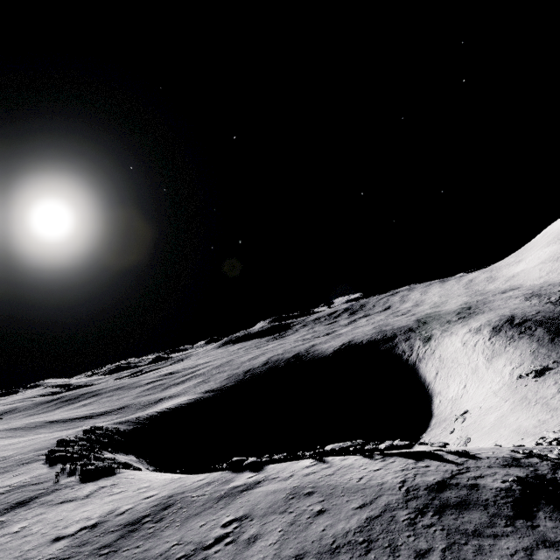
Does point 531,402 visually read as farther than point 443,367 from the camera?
No

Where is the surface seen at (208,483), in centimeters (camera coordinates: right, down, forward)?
(-458, 1306, 1797)

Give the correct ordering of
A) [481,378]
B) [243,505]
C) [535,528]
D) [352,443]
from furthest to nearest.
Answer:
[481,378], [352,443], [243,505], [535,528]

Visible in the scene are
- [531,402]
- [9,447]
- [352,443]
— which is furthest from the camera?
[9,447]

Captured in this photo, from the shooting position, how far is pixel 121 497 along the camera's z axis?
18891 mm

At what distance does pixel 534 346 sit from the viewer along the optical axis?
5434 centimetres

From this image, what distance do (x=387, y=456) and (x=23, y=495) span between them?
29.5m

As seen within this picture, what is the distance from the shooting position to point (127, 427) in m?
57.4

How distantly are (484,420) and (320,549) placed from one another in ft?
168

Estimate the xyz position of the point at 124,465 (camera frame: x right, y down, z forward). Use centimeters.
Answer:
(-1940, 2311, 3497)

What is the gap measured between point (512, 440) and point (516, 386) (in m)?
18.8

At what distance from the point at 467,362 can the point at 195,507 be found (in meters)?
68.2

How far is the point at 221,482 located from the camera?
57.8 feet

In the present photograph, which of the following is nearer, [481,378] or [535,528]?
[535,528]

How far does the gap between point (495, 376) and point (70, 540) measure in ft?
219

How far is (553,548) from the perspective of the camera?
912 centimetres

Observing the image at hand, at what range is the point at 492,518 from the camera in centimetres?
1062

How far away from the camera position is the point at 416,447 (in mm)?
51969

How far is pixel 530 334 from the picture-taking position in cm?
5769

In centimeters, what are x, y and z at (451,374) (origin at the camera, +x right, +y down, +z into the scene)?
(4026, 2202, 6556)

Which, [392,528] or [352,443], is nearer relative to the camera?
[392,528]

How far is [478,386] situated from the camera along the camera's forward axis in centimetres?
5650

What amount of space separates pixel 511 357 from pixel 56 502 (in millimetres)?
71641
